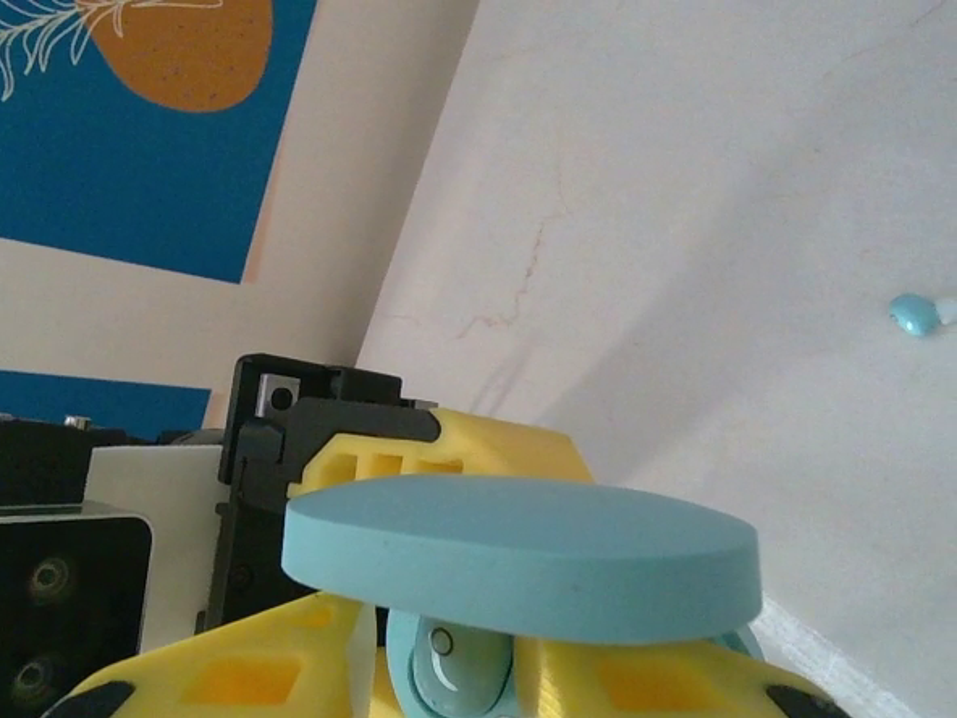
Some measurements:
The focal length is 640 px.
- distance camera the pale blue-green earbud seen at column 459, row 663
Use cm.
= 9.5
- The pale blue-green earbud seen at column 459, row 663 sideways from the fingers: how far? Use cm. Use signs: + is left.
= -0.2
